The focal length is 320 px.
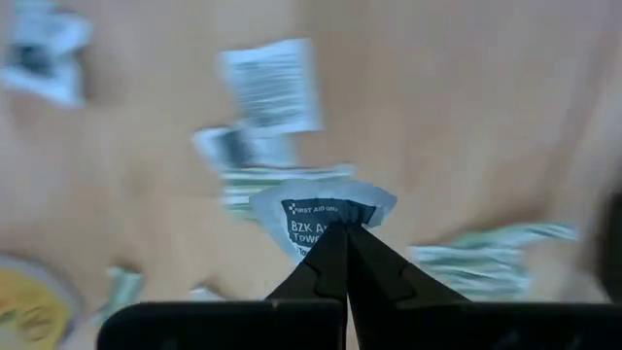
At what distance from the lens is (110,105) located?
0.665 ft

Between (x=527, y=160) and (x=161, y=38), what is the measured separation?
254 millimetres

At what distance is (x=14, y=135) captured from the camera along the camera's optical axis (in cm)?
21.1

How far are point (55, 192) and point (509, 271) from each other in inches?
14.27

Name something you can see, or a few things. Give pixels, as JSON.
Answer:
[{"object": "crinkled square sachet", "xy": [321, 216]}]

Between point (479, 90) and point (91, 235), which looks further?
point (91, 235)

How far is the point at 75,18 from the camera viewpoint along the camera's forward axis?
17.9 centimetres

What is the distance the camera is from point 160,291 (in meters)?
0.28

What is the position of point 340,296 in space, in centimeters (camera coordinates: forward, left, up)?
(6.1, -0.5, -2.3)

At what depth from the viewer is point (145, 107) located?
203mm

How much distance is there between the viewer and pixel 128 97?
201 mm

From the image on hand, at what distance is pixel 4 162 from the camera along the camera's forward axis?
0.22 meters

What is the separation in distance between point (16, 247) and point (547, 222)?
16.56 inches

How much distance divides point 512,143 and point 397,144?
7.9cm

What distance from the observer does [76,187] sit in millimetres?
229

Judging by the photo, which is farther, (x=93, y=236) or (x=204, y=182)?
(x=93, y=236)

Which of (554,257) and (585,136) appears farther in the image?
(554,257)

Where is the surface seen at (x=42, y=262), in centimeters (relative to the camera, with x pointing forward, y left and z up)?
(25.1, 21.9, -6.8)
